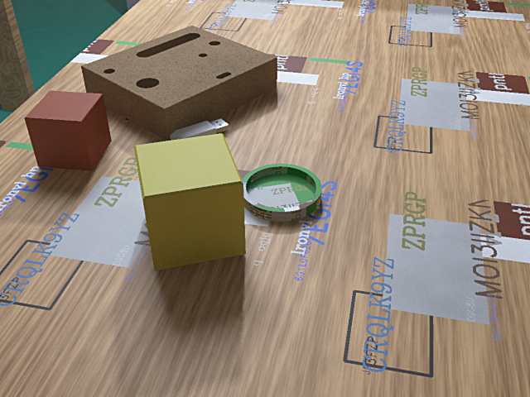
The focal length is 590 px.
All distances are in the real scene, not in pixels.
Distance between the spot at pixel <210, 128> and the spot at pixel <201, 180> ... 0.142 m
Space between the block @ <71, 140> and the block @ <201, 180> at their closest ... 0.069 m
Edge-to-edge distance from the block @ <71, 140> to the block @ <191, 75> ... 0.029 m
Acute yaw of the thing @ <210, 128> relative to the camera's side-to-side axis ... 33°
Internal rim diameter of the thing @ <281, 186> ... 0.047 m
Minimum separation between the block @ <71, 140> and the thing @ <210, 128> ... 0.046 m
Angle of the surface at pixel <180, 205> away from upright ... 0°
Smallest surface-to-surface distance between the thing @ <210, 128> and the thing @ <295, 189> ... 0.063 m
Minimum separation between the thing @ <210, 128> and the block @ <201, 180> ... 0.075 m
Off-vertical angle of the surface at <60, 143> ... 0°
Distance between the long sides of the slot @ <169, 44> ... 0.015 m
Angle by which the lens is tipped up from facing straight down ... 53°
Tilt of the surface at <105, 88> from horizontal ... 90°
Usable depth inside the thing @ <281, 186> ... 0.006 m
